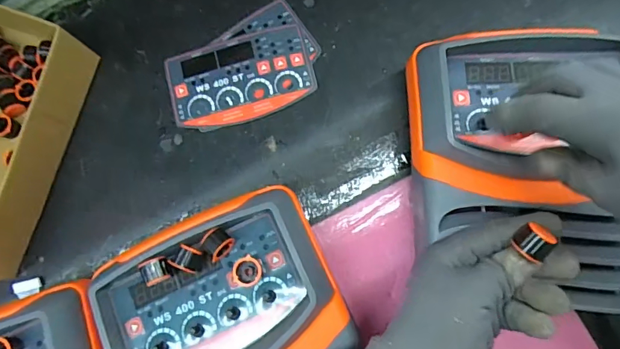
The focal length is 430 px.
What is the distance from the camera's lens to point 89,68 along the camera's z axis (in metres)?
0.47

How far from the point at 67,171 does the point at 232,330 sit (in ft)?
0.86

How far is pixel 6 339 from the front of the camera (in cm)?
36.0

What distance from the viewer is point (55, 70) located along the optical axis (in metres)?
0.42

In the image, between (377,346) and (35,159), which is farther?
(35,159)

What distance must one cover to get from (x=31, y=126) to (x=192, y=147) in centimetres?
14.8

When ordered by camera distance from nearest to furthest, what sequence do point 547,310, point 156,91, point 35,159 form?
point 547,310 < point 35,159 < point 156,91

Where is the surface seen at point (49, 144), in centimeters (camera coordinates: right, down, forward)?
(-26.1, -3.0, 43.5)

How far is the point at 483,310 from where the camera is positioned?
0.27m

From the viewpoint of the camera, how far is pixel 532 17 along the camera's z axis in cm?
44.9

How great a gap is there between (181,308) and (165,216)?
12.8 centimetres

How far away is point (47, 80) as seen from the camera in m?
0.41

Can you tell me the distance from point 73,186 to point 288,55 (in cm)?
26.9

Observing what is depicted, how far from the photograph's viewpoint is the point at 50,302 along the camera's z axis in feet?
1.22

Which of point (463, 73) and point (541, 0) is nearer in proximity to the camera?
point (463, 73)

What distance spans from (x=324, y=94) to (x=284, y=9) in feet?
0.34

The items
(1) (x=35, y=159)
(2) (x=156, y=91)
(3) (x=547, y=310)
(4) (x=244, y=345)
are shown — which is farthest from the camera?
(2) (x=156, y=91)

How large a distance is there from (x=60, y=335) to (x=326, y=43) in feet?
1.20

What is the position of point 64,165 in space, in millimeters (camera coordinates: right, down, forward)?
(-264, -9, 466)

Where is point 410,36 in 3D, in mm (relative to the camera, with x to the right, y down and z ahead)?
(106, -146, 458)

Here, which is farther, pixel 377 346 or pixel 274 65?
pixel 274 65

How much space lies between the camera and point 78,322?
14.69 inches

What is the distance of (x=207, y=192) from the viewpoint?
0.46 meters
